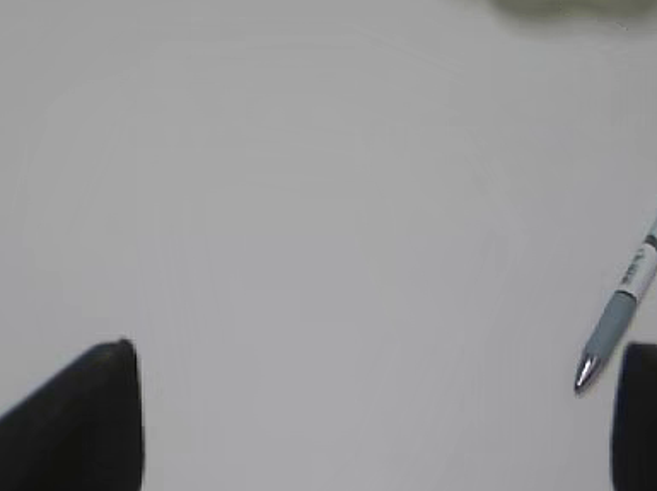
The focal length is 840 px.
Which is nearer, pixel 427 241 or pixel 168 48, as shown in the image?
pixel 427 241

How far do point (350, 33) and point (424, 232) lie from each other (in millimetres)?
169

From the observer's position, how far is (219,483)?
366 mm

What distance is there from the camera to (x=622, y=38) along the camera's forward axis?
20.60 inches

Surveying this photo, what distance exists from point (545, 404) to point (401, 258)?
101mm

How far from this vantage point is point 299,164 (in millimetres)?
470

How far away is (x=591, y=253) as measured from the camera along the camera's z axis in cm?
42.6

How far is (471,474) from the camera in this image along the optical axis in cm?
36.3

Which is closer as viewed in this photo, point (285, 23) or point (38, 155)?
point (38, 155)

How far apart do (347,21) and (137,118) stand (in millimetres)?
152

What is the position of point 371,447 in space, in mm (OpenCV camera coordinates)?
(19, 87, 372)

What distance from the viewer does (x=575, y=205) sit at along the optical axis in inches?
17.49

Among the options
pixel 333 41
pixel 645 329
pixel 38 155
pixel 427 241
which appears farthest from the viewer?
pixel 333 41

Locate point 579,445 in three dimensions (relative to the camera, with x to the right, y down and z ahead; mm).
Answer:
(108, 86, 368)

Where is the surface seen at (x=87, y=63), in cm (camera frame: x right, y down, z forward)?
(-15.2, -11.5, 52.9)

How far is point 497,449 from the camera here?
36.8 cm

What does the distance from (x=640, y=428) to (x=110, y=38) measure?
0.497 metres

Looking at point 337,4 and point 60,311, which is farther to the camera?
point 337,4

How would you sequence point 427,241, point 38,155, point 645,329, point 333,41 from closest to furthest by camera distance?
point 645,329
point 427,241
point 38,155
point 333,41

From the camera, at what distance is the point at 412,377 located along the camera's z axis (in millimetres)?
390

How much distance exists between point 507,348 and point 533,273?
46 millimetres

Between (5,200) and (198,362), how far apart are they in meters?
0.154

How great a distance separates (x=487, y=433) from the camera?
0.373 m
